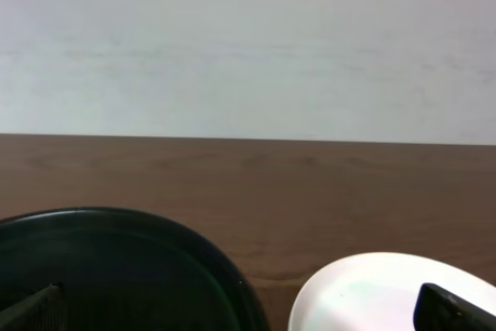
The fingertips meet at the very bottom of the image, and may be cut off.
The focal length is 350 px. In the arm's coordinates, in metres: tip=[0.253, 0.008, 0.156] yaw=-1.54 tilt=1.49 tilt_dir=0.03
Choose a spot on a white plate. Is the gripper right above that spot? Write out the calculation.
White plate: at (366, 317)
Where the gripper would land: below the picture
Offset right in the picture ≈ 0.107 m
Offset up in the picture ≈ 0.134 m
Picture right, in the arm's axes = (cos(yaw), sin(yaw)) = (cos(-1.54), sin(-1.54)) = (0.031, -1.000)
Picture up, in the arm's axes = (-sin(yaw), cos(yaw)) = (1.000, 0.031)
Move = offset right * picture right + offset up * picture up = 0.107 * (0.031, -1.000) + 0.134 * (1.000, 0.031) = (0.137, -0.103) m
Target = tip + move = (0.253, 0.008) + (0.137, -0.103) = (0.390, -0.095) m
Length of the move = sqrt(0.137^2 + (-0.103)^2) = 0.171 m
Lined up (within 0.02 m)? 0.171 >= 0.02, so no
